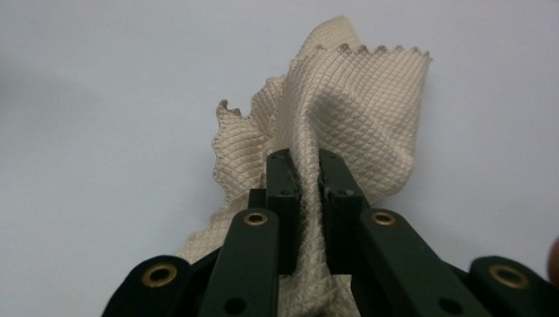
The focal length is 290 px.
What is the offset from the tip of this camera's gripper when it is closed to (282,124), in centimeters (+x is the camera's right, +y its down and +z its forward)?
(-0.7, -2.2, 2.0)

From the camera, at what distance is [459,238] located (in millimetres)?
136

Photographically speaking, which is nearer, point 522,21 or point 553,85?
point 553,85

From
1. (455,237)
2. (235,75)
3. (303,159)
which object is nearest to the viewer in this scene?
(303,159)

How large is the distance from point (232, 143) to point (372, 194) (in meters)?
0.071

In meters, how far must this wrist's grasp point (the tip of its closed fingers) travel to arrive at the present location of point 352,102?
0.036

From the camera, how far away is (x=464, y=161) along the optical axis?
0.159 metres

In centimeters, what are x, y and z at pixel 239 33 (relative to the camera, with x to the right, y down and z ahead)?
(-3.1, -9.8, 22.6)

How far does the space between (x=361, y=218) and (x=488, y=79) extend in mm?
176

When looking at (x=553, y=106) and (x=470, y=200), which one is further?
(x=553, y=106)

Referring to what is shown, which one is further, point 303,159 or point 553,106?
point 553,106

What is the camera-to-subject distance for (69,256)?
0.457ft

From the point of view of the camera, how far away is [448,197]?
0.149 meters

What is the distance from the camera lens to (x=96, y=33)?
0.241m

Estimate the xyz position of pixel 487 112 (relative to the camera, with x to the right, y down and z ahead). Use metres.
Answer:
(0.128, -0.028, 0.175)

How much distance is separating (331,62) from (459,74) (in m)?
0.121

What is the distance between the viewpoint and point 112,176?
0.160 metres

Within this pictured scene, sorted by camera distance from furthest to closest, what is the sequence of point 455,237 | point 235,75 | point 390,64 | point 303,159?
point 235,75, point 390,64, point 455,237, point 303,159

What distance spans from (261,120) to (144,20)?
6.72 inches

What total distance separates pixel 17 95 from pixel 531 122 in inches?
13.41

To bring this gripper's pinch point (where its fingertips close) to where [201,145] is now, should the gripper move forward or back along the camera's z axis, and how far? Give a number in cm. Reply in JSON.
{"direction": "forward", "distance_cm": 5.5}

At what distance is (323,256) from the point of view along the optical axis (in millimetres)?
81

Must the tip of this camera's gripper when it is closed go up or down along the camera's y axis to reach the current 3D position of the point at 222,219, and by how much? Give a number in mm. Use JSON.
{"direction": "down", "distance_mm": 22}

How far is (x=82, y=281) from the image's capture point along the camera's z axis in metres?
0.132

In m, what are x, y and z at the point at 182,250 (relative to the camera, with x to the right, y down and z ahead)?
(-0.044, 0.042, 0.131)

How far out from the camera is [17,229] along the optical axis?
152mm
